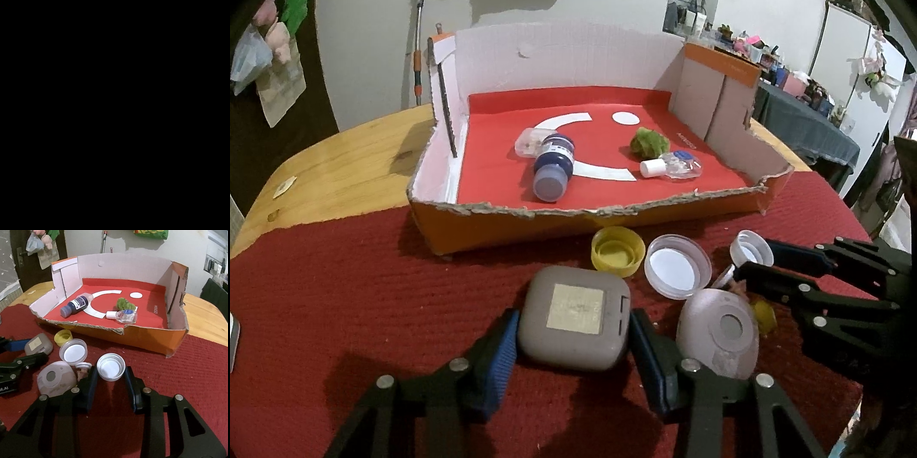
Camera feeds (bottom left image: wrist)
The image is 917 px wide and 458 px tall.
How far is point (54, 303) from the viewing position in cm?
23.3

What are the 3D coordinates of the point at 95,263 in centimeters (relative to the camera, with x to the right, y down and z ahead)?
(-5.1, -23.4, 24.8)

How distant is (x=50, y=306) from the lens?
0.728ft

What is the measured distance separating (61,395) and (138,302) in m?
0.232

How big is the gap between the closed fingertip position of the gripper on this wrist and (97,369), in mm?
20

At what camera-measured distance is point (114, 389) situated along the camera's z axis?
0.394 feet

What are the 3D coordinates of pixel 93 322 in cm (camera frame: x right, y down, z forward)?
(-3.6, -3.8, 18.7)

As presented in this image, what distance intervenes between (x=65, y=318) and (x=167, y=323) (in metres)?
0.198

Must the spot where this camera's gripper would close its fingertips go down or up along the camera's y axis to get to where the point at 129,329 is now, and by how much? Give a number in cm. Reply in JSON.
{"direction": "up", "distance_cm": 4.9}

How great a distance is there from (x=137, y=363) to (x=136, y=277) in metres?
0.236

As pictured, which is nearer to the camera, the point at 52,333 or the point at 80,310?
the point at 52,333

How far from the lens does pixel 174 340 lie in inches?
4.48

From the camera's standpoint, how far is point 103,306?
22.5 centimetres

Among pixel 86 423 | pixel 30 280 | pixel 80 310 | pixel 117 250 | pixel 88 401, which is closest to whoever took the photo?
pixel 88 401

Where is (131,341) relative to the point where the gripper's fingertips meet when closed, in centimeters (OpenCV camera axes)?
(2.7, -3.7, 1.1)

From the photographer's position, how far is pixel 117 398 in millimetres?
113

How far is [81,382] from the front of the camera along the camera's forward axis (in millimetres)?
89

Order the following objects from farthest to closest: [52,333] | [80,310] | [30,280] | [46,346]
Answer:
[30,280]
[80,310]
[52,333]
[46,346]

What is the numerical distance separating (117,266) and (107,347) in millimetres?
233

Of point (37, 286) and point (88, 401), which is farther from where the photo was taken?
point (37, 286)

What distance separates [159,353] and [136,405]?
101 millimetres

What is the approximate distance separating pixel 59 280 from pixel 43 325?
130 mm

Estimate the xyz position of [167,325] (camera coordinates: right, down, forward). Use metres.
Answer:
(0.097, -0.034, 0.178)

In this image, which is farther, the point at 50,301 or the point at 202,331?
the point at 50,301

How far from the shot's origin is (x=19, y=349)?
13.5 cm

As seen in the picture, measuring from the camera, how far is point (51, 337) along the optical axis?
0.571ft

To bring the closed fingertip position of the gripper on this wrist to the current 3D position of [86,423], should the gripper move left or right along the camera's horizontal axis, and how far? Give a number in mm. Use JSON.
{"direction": "left", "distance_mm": 26}
